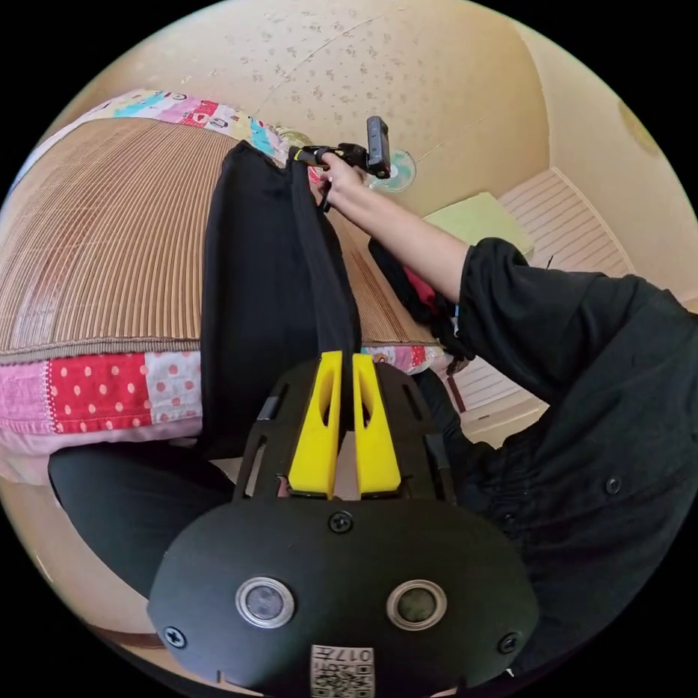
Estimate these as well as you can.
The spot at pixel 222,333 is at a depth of 20 cm.
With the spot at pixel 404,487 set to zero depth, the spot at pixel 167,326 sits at 11 cm.
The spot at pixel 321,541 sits 4 cm from the camera.
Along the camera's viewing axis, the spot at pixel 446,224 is 209 cm out.
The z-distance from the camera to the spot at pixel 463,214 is 199 cm.
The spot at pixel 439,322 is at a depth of 80 cm.
